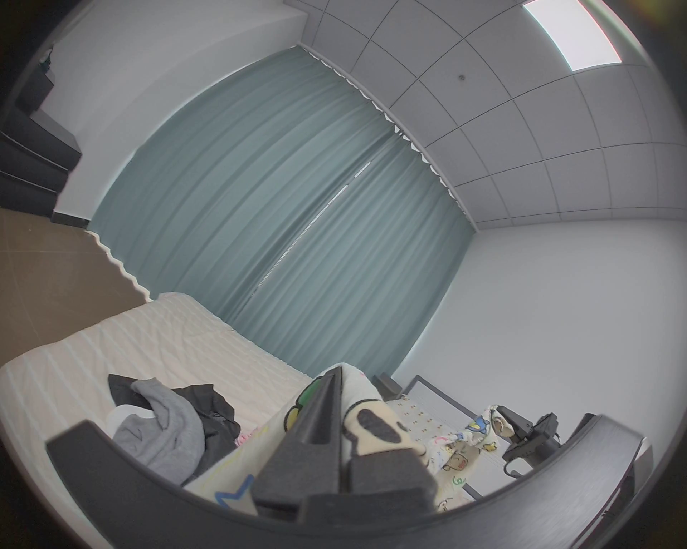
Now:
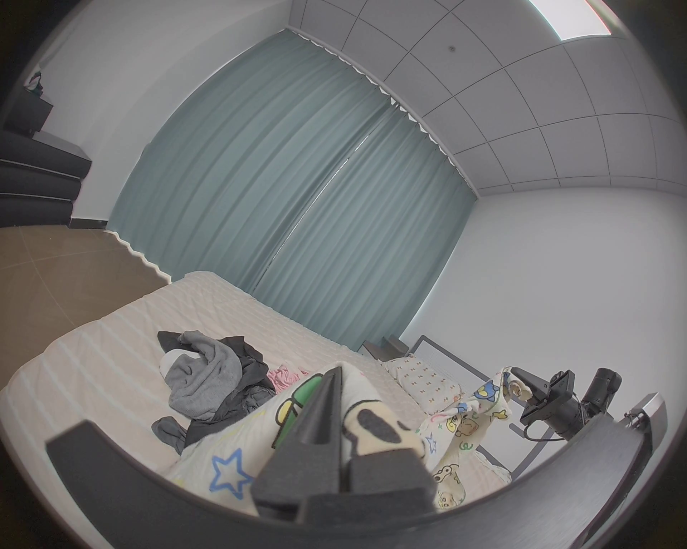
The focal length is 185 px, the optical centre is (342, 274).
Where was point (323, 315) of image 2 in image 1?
[311, 349]
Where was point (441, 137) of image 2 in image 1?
[443, 168]
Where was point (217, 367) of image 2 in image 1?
[172, 439]
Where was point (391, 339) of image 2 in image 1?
[383, 377]
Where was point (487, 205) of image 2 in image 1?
[486, 239]
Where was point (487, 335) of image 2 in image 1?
[486, 377]
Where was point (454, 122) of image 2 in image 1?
[457, 154]
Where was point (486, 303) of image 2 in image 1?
[485, 343]
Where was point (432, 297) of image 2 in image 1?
[427, 334]
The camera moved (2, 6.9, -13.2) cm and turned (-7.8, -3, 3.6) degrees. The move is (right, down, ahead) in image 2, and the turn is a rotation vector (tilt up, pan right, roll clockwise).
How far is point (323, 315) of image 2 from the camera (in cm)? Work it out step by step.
Same point in image 1: (311, 349)
Lens distortion: small
Corrected for the turn = (311, 349) rotated by (7.8, 3, -3.6) degrees = (326, 322)
Parallax in y = 322 - 315 = 7 px, too small to triangulate
Depth by eye ≈ 173.9 cm
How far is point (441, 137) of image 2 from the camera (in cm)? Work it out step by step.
Same point in image 1: (443, 168)
Lens distortion: too large to triangulate
Depth by eye ≈ 173.4 cm
